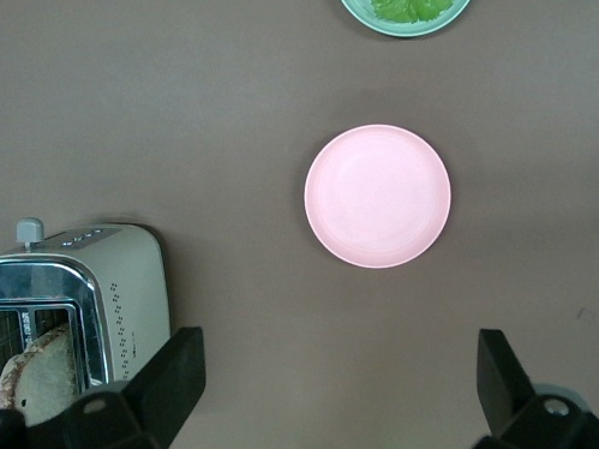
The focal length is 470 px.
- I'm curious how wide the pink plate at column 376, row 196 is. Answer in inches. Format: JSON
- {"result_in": 7.9}
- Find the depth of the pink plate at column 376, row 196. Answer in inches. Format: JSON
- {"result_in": 25.5}
